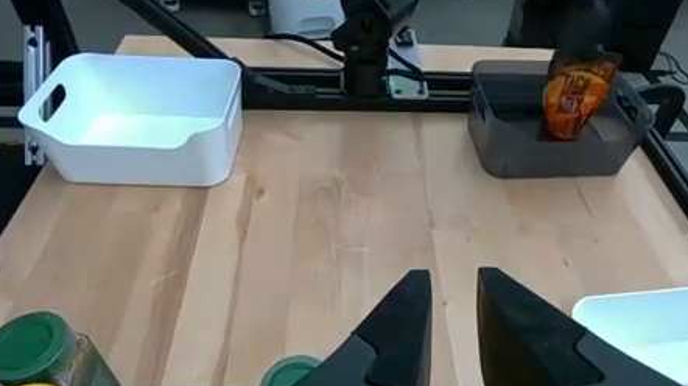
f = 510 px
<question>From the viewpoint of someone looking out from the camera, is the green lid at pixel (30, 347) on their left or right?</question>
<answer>left</answer>
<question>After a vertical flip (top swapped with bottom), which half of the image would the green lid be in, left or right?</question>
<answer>left</answer>
